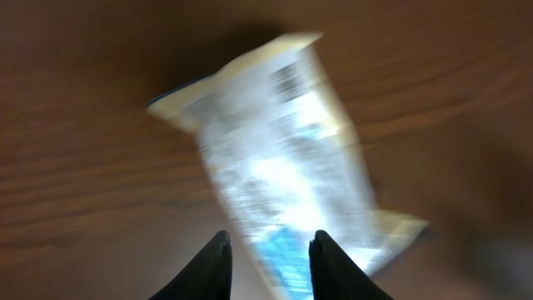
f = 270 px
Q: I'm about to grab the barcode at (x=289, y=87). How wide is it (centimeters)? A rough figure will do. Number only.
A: 2
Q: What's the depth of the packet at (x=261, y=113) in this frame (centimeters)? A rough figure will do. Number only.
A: 19
